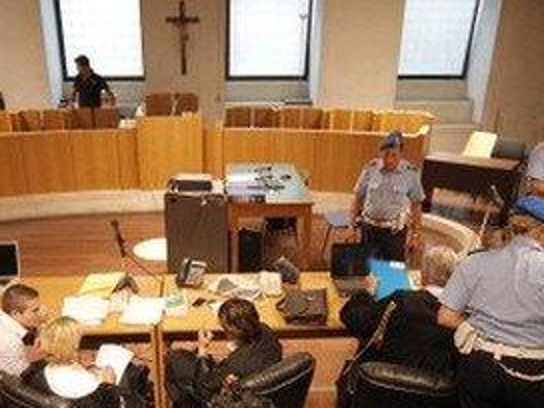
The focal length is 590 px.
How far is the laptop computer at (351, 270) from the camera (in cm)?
405.9
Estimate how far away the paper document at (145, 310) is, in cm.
366.6
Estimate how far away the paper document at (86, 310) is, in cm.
370.7
